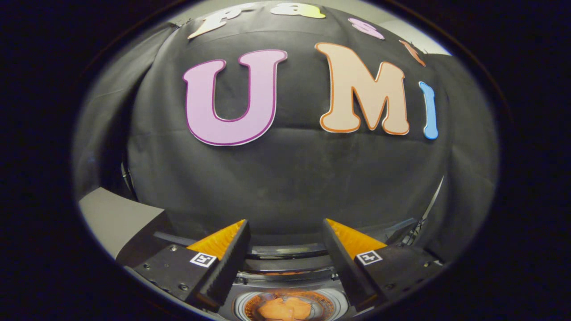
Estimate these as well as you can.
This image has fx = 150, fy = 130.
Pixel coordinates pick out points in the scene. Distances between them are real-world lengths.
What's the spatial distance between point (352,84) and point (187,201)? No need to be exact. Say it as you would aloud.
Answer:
sixty-two centimetres
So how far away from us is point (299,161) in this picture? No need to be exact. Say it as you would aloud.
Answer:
thirty-six centimetres
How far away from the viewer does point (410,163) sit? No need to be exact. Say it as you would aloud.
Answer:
thirty-nine centimetres
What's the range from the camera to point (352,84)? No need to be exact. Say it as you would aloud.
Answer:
twenty-nine centimetres
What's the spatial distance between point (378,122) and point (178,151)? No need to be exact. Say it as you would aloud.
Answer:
fifty-eight centimetres
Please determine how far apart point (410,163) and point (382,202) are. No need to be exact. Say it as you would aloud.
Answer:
nineteen centimetres
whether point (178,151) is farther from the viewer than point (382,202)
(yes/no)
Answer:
no
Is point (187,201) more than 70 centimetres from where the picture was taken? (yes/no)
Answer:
no
